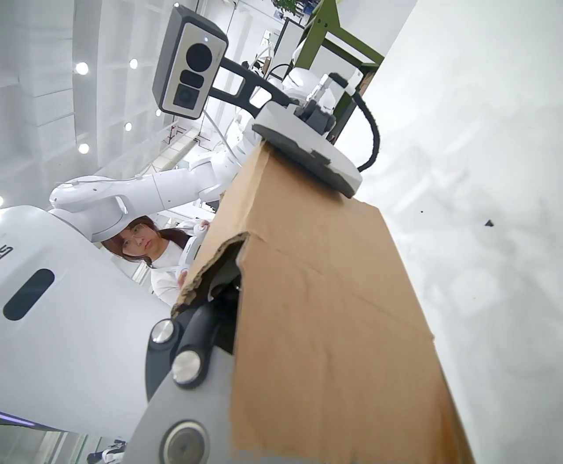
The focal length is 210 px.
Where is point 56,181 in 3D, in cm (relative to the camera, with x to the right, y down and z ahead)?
(-376.4, -65.9, 326.4)

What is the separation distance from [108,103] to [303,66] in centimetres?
463.0

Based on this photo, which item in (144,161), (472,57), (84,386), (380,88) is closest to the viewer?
(84,386)

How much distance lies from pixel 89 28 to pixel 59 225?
457.6 cm

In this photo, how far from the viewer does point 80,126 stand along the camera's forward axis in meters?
3.36

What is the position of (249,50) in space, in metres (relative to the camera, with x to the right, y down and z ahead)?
(-0.683, -3.916, 4.666)

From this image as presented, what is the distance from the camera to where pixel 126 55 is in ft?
11.62

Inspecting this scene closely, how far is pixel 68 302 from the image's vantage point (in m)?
0.25

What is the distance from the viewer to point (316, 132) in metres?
0.12

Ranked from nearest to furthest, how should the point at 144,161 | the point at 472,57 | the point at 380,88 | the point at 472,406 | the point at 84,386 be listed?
the point at 472,406 → the point at 84,386 → the point at 472,57 → the point at 380,88 → the point at 144,161

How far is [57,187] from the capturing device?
38.3 cm

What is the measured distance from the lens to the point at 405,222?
0.993 ft

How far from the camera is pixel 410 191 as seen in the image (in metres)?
0.31

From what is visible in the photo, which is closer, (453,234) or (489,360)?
(489,360)

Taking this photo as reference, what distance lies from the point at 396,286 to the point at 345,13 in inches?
141.86

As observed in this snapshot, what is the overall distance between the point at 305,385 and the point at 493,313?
9.38 inches

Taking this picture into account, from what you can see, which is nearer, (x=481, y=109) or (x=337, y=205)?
(x=337, y=205)

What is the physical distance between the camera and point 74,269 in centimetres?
27.2

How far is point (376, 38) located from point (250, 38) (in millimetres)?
4190

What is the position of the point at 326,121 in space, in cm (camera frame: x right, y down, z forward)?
(3.0, -6.3, 13.3)

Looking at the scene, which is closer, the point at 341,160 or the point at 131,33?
the point at 341,160

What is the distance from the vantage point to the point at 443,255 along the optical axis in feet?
0.78

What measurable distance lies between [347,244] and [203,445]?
0.233 feet
